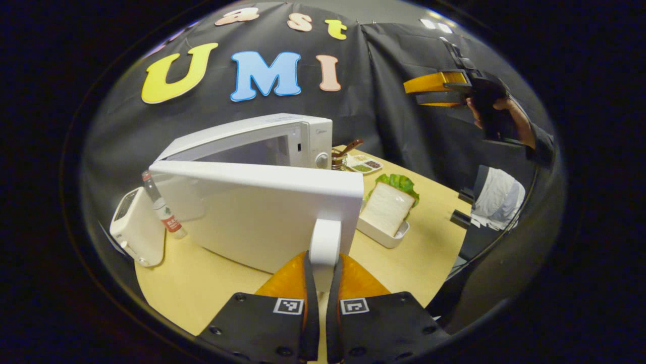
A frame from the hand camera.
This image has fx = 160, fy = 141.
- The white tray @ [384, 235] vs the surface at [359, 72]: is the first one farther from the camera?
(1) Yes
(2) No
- 2
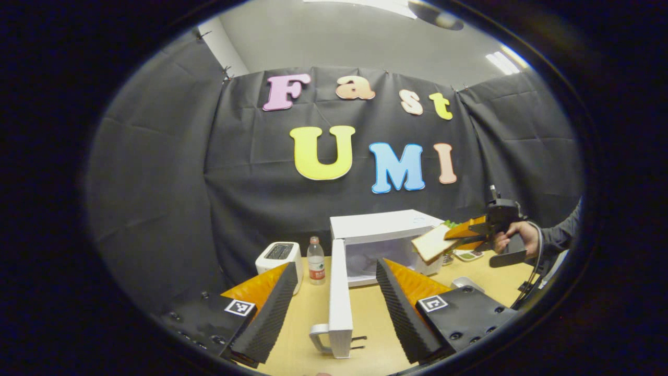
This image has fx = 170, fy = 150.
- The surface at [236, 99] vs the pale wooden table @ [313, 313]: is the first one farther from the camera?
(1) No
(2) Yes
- 2
